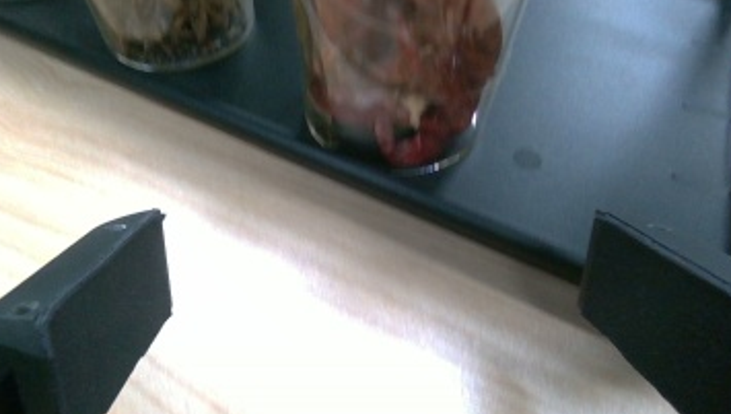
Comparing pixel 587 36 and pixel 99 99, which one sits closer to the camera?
pixel 99 99

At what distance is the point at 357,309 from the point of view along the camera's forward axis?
0.426 ft

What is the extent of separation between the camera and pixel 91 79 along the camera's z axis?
18.5 centimetres

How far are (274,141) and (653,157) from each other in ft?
0.42

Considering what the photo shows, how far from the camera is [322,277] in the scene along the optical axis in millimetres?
135

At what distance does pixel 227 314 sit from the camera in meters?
0.13

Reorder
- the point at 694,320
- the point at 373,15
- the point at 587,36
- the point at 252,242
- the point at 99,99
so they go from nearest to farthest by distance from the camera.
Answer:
the point at 694,320 → the point at 373,15 → the point at 252,242 → the point at 99,99 → the point at 587,36

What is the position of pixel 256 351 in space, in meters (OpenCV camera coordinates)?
(-0.030, 0.039, 0.121)

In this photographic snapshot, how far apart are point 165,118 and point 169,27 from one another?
1.36 inches

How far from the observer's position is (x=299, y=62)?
7.08 inches

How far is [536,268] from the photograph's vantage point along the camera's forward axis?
0.14 m

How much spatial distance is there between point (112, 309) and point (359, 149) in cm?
9.2

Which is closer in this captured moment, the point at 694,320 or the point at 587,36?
the point at 694,320

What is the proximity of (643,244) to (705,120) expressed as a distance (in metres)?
0.12

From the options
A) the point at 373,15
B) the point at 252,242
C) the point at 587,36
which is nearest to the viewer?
the point at 373,15

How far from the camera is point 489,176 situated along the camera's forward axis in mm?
147

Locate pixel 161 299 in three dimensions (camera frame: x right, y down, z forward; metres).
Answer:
(-0.040, 0.018, 0.085)

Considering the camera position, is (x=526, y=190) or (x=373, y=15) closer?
(x=373, y=15)

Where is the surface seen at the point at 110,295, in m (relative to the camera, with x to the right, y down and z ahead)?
(-0.040, 0.014, 0.068)

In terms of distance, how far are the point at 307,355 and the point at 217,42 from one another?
0.419 feet

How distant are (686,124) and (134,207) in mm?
196

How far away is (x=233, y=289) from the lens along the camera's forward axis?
0.430 ft

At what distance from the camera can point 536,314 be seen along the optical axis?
0.13 m
